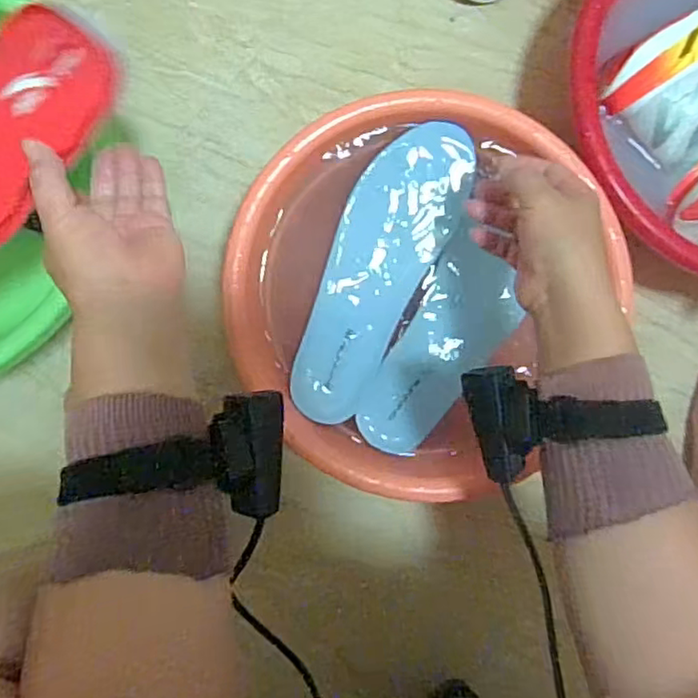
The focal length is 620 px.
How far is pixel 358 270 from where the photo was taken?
55.9 cm

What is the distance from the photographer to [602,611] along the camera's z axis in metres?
0.340

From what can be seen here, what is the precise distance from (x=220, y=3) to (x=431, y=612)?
0.666 meters

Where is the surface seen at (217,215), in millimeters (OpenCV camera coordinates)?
(-139, -144, 648)

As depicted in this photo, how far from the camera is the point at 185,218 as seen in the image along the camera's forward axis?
644mm

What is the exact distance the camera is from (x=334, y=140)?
529 millimetres

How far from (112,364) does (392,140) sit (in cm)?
31.3

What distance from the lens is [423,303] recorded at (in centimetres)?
56.0

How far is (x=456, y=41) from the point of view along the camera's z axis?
2.076 feet

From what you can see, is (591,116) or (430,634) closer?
(591,116)

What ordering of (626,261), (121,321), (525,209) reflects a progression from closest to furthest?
(121,321) < (525,209) < (626,261)

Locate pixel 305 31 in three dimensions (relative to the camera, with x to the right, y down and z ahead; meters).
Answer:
(-0.047, -0.346, 0.634)

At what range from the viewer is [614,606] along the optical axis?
33.8 centimetres

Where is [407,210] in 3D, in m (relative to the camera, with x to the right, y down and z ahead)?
(0.053, -0.128, 0.548)

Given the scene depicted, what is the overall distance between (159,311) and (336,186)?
0.769 ft

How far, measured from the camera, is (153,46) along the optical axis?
627 millimetres

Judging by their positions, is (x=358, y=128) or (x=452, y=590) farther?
(x=452, y=590)

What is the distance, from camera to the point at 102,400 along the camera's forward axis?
1.152 feet

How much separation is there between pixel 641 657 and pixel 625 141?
41.1 centimetres

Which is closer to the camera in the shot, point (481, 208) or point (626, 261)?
point (481, 208)

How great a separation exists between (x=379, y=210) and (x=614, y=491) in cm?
31.1

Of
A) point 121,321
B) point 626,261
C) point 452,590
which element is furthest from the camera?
point 452,590

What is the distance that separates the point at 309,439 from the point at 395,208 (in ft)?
0.715
